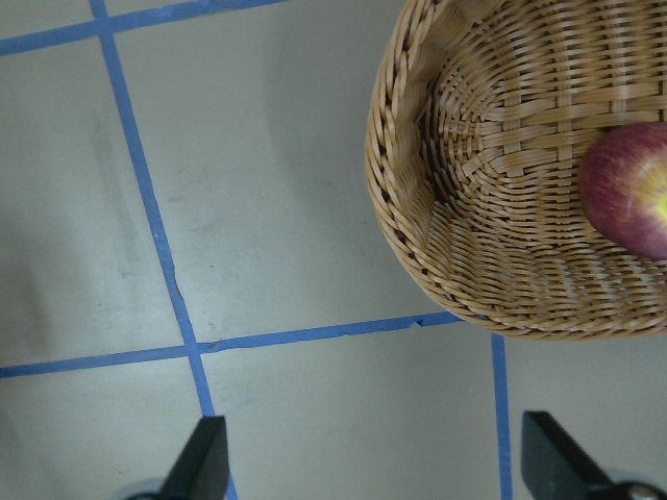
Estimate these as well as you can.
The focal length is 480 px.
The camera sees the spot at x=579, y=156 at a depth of 318 mm.
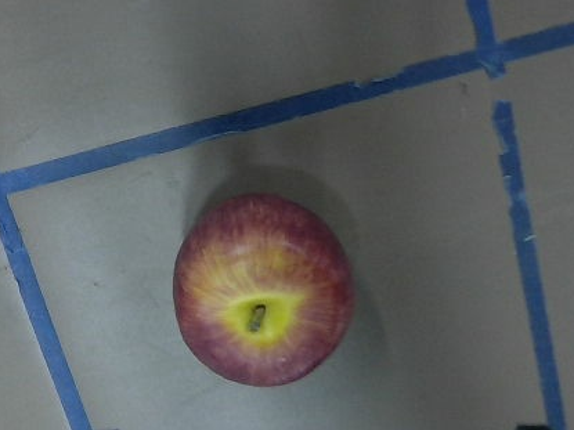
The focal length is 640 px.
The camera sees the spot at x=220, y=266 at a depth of 245 mm.
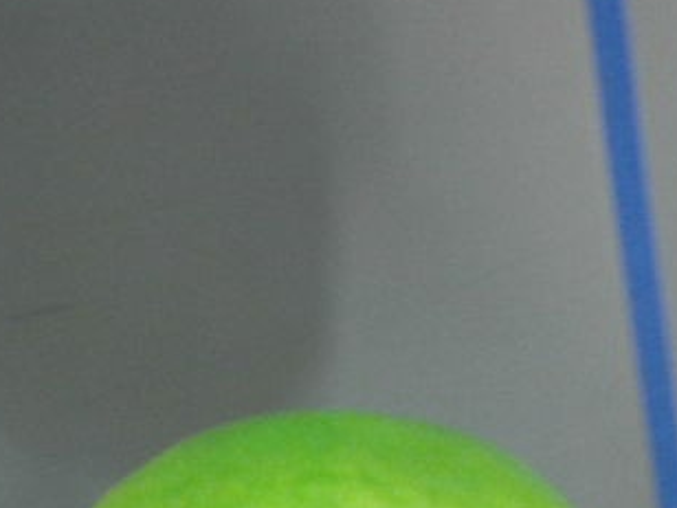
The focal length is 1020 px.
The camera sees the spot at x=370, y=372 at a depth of 245 mm.
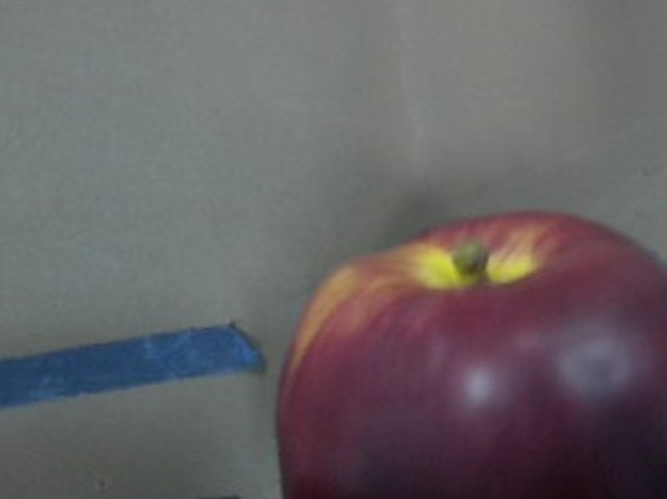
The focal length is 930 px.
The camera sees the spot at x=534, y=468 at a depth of 153 mm.
